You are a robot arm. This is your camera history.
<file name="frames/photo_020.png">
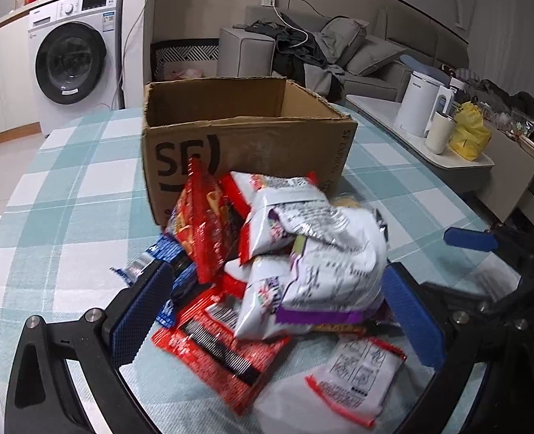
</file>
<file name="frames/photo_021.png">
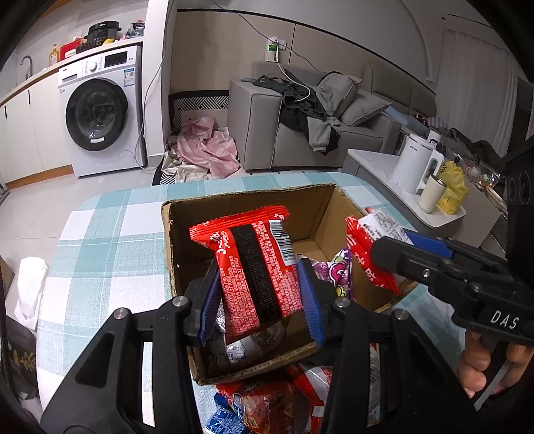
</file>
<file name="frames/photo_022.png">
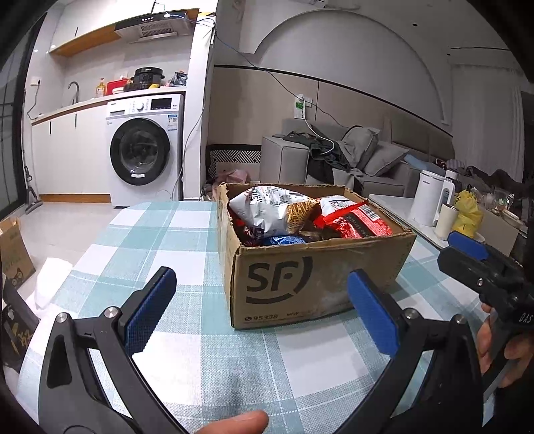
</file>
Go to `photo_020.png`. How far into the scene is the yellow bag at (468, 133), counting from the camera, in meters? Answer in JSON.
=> {"value_m": 0.675}
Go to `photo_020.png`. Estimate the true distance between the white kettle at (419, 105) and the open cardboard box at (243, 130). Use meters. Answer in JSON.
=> {"value_m": 0.814}
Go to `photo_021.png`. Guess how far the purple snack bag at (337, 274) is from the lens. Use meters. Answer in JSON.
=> {"value_m": 0.191}
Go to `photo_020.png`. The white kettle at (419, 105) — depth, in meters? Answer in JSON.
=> {"value_m": 0.700}
